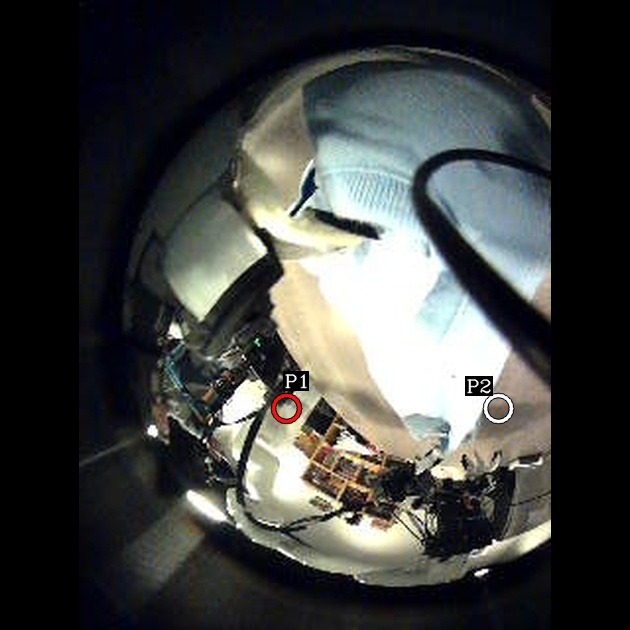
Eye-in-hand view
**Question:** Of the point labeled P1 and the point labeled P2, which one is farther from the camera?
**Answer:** the point labeled P1

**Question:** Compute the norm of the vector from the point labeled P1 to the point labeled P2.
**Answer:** 592 mm

